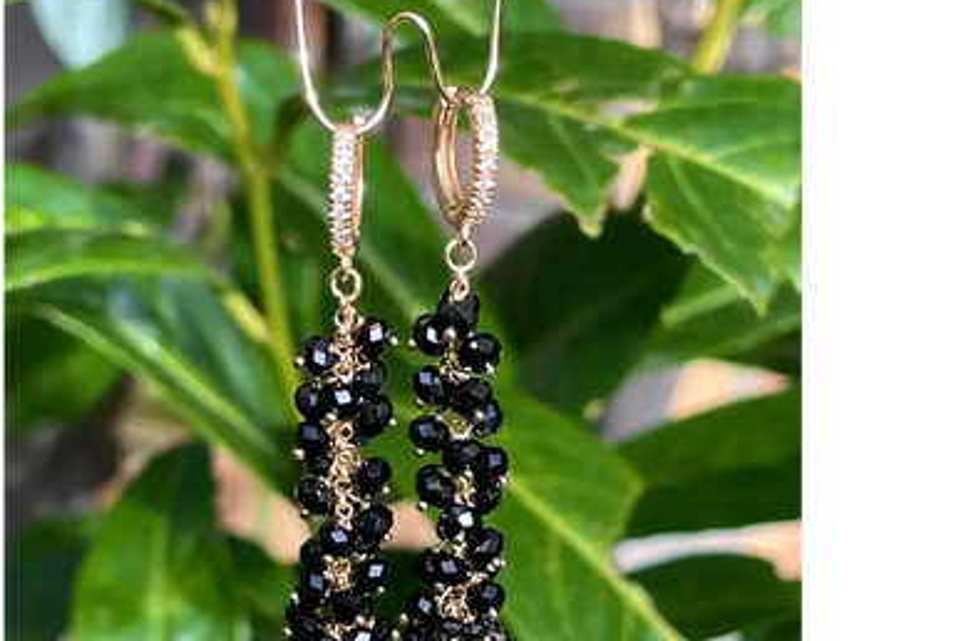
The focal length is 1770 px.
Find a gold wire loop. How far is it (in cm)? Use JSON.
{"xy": [482, 160], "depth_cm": 17.4}
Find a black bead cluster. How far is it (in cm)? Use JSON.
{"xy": [351, 522], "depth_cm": 17.9}
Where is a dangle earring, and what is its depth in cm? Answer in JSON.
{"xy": [460, 483], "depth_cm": 17.9}
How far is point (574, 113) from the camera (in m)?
0.187
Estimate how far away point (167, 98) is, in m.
0.225
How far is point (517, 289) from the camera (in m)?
0.242
